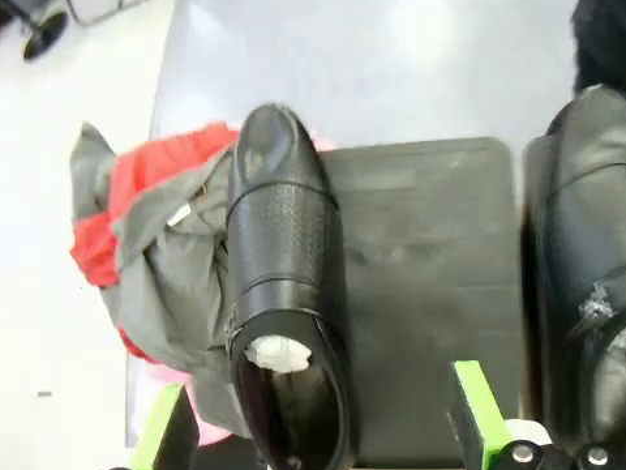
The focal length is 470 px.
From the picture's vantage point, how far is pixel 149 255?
2.130ft

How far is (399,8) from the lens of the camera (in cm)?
160.3

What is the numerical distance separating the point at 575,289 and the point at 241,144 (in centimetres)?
25.2

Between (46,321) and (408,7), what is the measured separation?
1871mm

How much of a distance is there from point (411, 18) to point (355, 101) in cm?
39.9

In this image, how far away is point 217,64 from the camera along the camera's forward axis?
1.769 meters

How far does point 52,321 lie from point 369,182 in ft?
5.785

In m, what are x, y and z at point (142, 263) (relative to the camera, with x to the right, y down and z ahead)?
(-0.244, 0.039, 0.649)

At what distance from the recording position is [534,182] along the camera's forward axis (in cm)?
31.5

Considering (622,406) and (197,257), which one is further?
(197,257)

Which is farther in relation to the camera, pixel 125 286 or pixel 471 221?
pixel 125 286

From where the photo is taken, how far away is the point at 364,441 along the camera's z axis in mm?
348

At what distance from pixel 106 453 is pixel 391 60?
5.634ft

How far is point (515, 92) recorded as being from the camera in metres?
1.382

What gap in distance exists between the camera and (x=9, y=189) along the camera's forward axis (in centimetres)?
197.5

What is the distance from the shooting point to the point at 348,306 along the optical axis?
356 mm

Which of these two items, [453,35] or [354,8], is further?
[354,8]

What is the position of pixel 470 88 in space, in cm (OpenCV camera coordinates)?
(50.9, -48.0, 143.2)

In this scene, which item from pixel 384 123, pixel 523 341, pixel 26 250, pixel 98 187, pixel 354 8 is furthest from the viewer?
pixel 26 250

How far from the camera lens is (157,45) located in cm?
192.5

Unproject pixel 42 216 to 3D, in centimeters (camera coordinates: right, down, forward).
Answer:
(-119.1, -9.3, 185.1)

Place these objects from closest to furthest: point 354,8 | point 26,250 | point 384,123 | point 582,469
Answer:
point 582,469 → point 384,123 → point 354,8 → point 26,250

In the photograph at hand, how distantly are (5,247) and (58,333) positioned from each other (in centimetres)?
57.4
